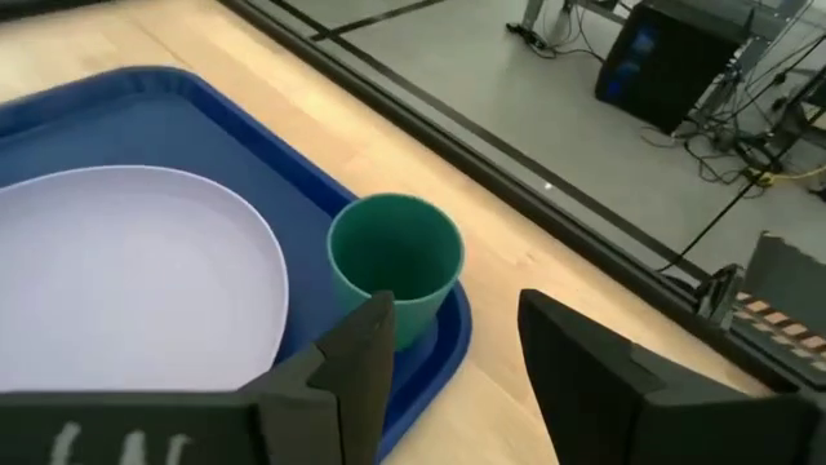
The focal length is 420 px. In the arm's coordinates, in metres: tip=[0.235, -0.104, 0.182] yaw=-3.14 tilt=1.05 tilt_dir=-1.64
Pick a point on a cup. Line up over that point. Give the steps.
Cup: pixel (395, 262)
Spot straight below the gripper: (393, 457)
Error right in the image ≈ -0.007 m
Error up in the image ≈ 0.116 m
Image right, in the arm's axes = (cos(yaw), sin(yaw)) = (cos(-3.14), sin(-3.14)) = (-1.000, -0.002)
Image up, in the arm's axes = (-sin(yaw), cos(yaw)) = (0.002, -1.000)
Move = error right × image right + error up × image up = -0.007 × (-1.000, -0.002) + 0.116 × (0.002, -1.000) = (0.007, -0.116) m
Goal = tip + move = (0.235, -0.104) + (0.007, -0.116) = (0.242, -0.220) m
Distance to move = √(0.007² + (-0.116)²) = 0.116 m
Lined up before moving (within 0.02 m)? 0.116 ≥ 0.02, so no
